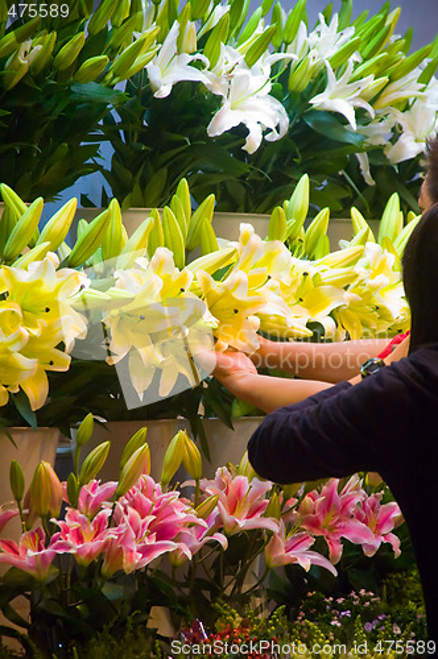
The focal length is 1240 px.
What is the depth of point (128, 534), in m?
2.539
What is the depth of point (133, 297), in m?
2.545
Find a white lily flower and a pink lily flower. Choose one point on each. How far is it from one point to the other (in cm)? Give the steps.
White lily flower: at (250, 110), depth ≈ 300.5 cm
Pink lily flower: at (334, 515), depth ≈ 288.9 cm
Gap across the image ≈ 98.3 cm
Depth gap = 300.5 − 288.9 = 11.6 cm
Distance = √(gap across the image² + depth gap²) = √(98.3² + 11.6²) = 99.0 cm
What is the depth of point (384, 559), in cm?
307.3
